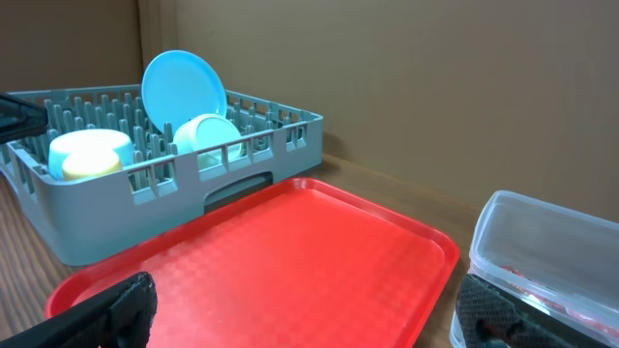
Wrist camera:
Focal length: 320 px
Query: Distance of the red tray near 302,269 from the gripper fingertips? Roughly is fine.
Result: ~0.29 metres.
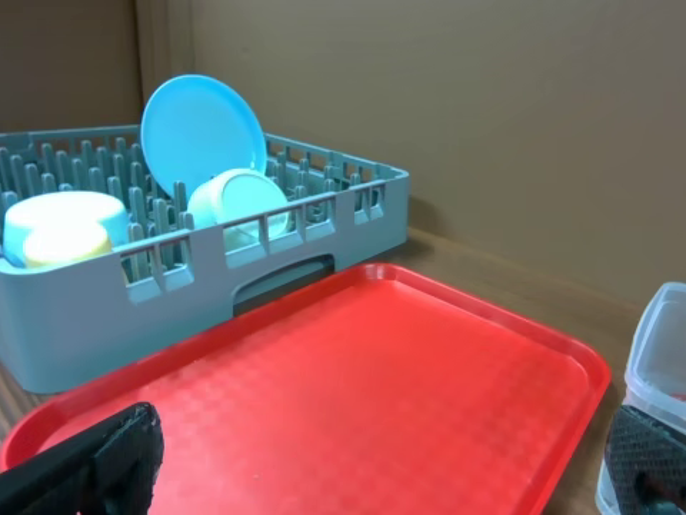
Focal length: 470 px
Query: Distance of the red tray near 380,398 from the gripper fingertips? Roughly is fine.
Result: ~0.29 metres.
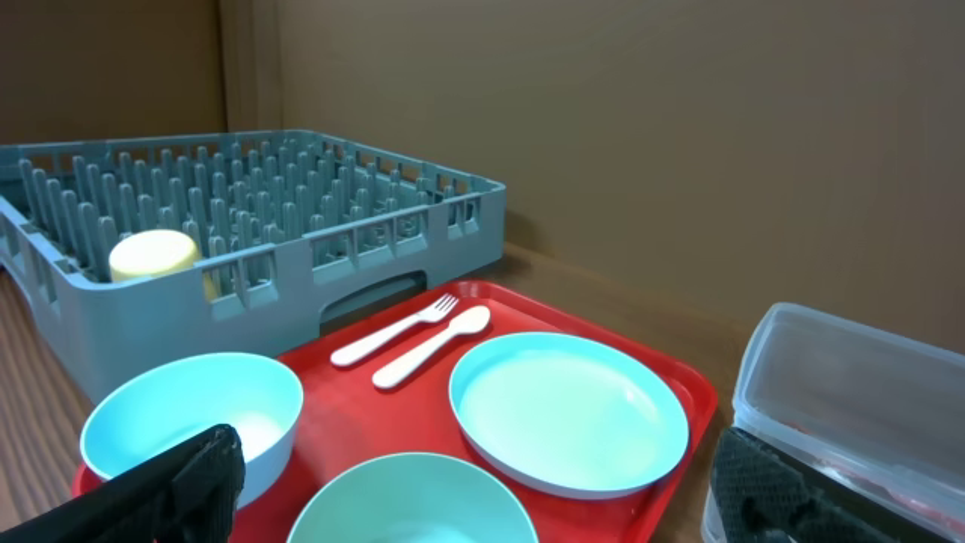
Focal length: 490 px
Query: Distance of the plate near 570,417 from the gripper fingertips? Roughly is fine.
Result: ~0.31 metres.
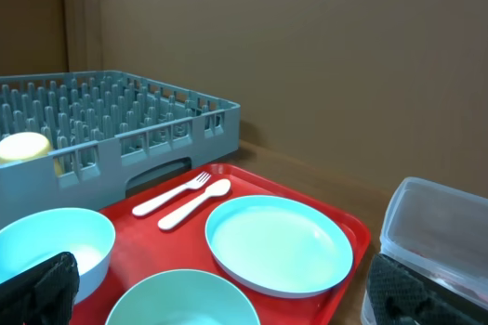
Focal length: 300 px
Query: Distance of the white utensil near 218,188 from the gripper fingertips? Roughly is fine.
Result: ~0.40 metres.
